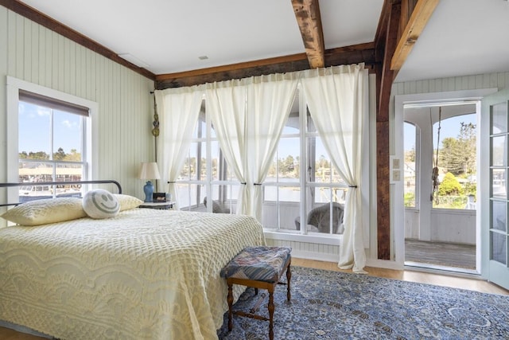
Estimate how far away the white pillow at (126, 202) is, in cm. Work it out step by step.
Endpoints: (113, 194), (143, 202)
Physical size ≈ 35.6 cm
Size in pixels = √((143 − 113)² + (202 − 194)²) = 31 px
Focal length ≈ 260 px
Depth = focal length × physical size ÷ size in pixels = 260 × 35.6 ÷ 31 = 298.6 cm
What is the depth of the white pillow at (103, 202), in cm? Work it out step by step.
Endpoints: (82, 204), (120, 204)
Physical size ≈ 36.5 cm
Size in pixels = 120 − 82 = 38 px
Depth = focal length × physical size ÷ size in pixels = 260 × 36.5 ÷ 38 = 249.7 cm
